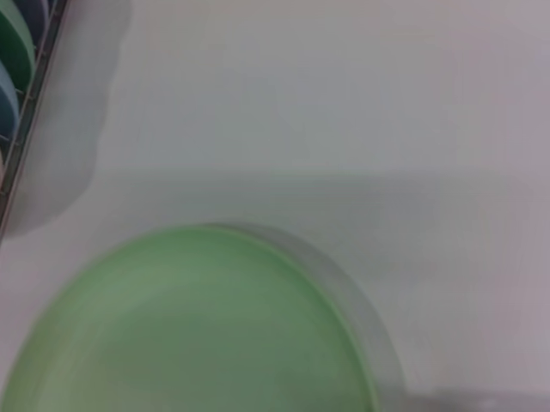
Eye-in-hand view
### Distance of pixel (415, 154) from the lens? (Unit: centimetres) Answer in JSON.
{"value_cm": 25.6}

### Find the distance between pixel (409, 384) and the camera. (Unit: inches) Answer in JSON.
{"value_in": 8.8}

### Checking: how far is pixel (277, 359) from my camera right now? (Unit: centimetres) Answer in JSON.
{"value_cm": 24.5}

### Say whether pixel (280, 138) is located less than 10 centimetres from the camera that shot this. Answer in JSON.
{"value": false}

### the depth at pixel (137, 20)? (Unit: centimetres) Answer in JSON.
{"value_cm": 36.7}

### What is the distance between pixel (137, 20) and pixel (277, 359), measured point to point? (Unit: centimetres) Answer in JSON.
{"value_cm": 25.6}

